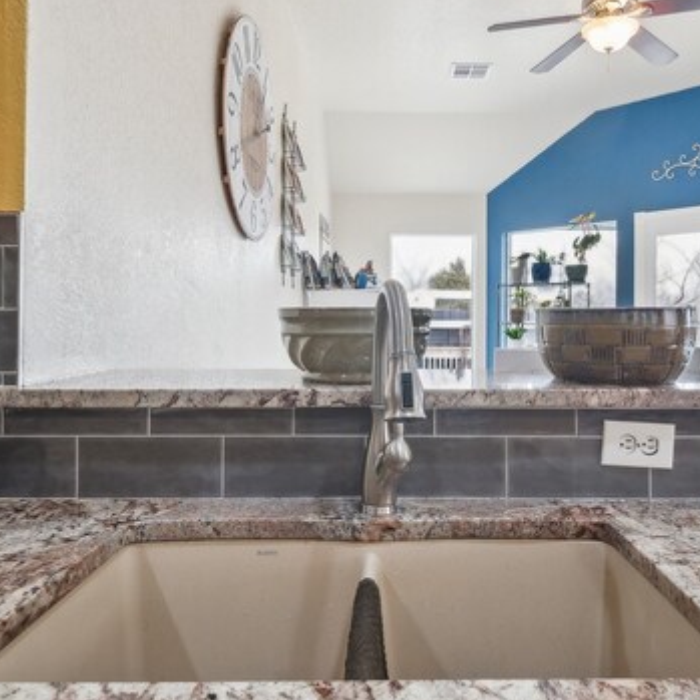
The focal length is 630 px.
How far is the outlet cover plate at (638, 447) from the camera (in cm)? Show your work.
Endpoints: (601, 441), (674, 446)
Physical size ≈ 11.4 cm
Apparent size = √((674 - 601)² + (446 - 441)²) = 73 px
Depth = focal length × physical size / apparent size = 630 × 11.4 / 73 = 98.4 cm
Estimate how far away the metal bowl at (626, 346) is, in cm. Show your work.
Endpoints: (538, 346), (693, 346)
Physical size ≈ 24.9 cm
Apparent size = 693 - 538 = 155 px
Depth = focal length × physical size / apparent size = 630 × 24.9 / 155 = 101.2 cm
